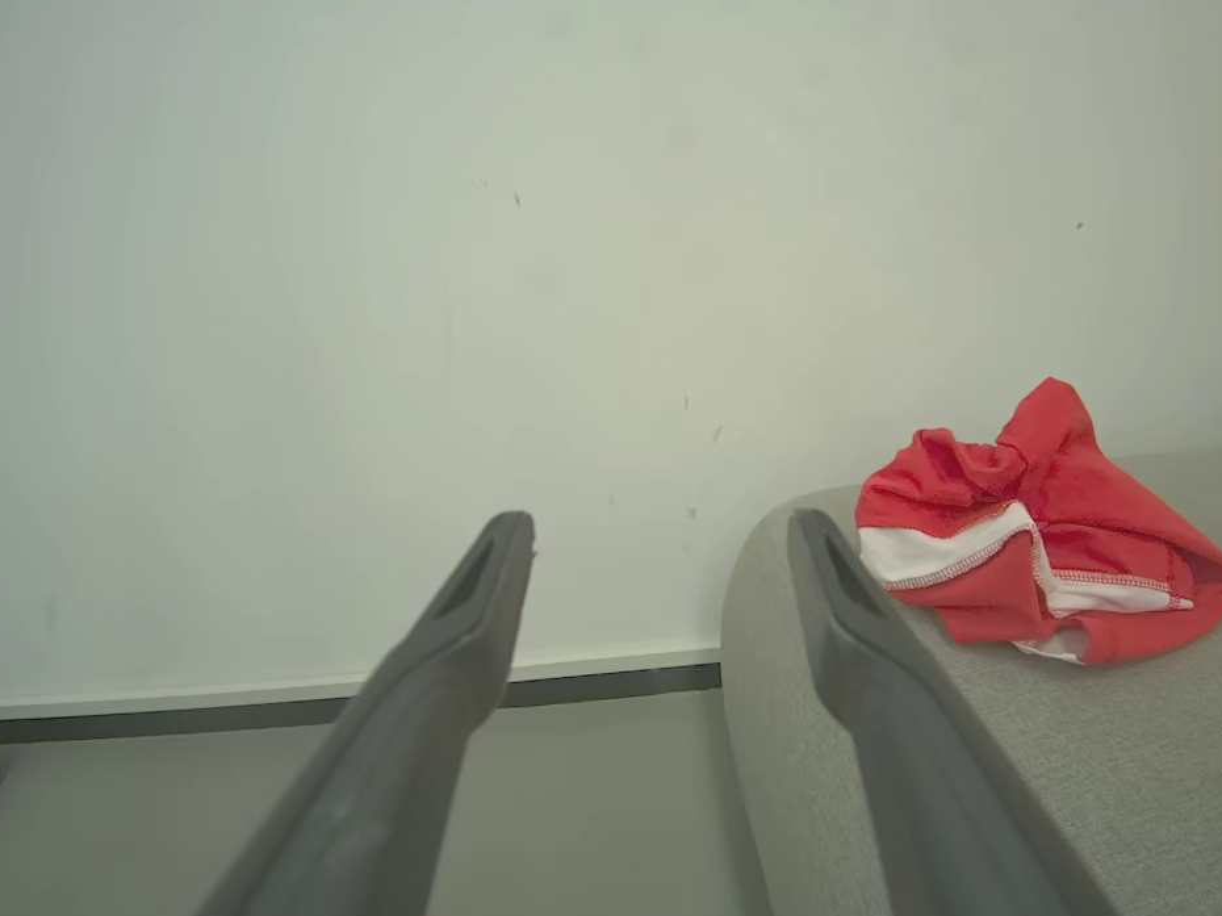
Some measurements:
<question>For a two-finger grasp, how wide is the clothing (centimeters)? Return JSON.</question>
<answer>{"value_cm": 17.2}</answer>
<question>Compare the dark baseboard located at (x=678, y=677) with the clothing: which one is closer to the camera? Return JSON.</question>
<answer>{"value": "clothing"}</answer>
